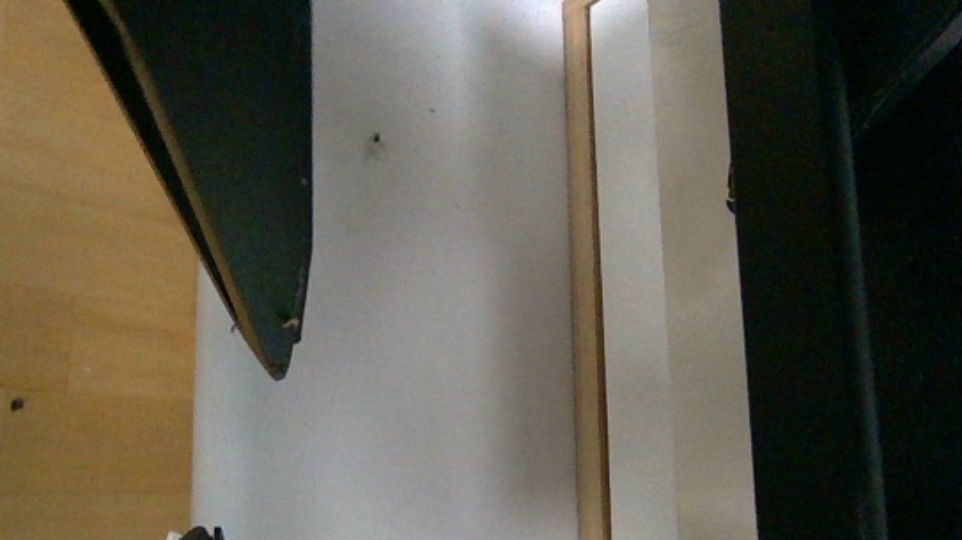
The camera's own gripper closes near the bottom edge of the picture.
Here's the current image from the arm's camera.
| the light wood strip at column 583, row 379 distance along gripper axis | 18.9 cm. |
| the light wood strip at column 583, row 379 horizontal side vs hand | Right. |
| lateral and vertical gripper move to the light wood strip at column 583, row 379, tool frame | Right: 6.2 cm, down: 8.6 cm. |
